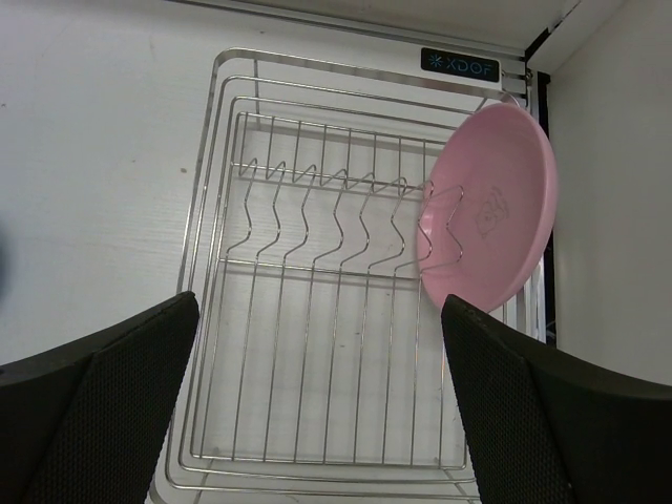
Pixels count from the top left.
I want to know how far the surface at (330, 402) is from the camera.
44.1 cm.
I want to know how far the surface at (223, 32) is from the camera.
50.2 cm.
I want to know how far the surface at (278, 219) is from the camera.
46.7 cm.
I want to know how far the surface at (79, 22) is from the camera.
47.7 cm.
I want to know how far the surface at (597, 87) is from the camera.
50.4 cm.
